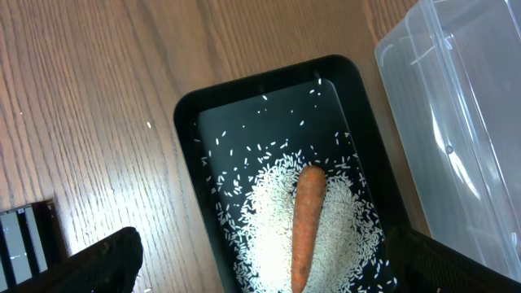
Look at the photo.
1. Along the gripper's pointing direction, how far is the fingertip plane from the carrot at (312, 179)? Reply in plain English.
0.148 m ahead.
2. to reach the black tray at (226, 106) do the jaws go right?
No.
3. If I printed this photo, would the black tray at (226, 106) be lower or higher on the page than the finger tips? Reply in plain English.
In the photo, the black tray at (226, 106) appears higher than the finger tips.
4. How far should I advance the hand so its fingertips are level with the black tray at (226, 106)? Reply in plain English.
Roughly 0.201 m.
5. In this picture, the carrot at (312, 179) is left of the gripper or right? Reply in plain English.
That's right.
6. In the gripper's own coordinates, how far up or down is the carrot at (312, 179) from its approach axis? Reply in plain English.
You'd move 0.070 m down.
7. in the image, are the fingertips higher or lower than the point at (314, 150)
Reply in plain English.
In the image, the fingertips appear lower than the point at (314, 150).
